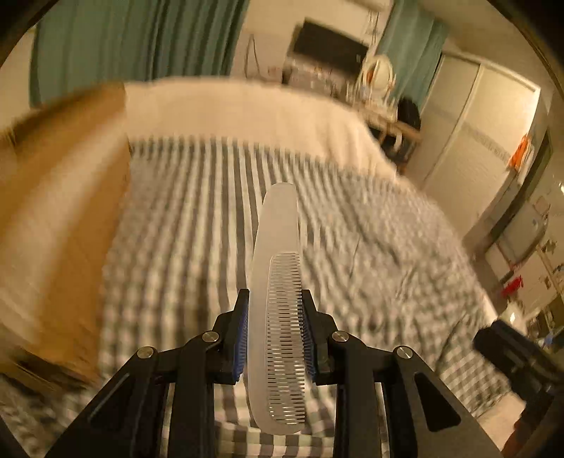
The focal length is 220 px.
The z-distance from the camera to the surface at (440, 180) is 1.58 metres.
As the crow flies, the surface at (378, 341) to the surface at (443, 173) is 2.19 metres.
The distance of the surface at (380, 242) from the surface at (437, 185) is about 2.06 metres.
